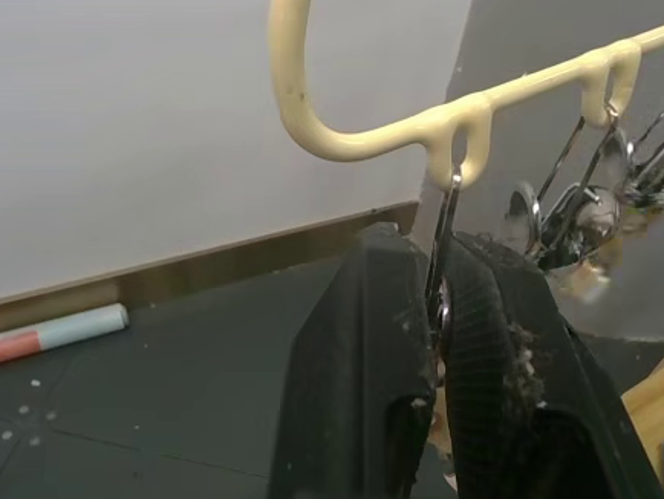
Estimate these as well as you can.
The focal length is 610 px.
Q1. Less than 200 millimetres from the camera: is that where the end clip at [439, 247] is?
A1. yes

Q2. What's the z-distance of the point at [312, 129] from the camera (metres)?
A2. Estimated at 0.093 metres.

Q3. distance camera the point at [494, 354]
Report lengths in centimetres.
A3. Roughly 6.8 centimetres.

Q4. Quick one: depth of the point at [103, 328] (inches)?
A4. The depth is 43.0 inches.

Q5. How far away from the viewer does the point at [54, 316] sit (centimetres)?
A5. Depth: 104.9 centimetres.

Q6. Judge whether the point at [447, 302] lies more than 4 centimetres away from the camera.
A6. yes

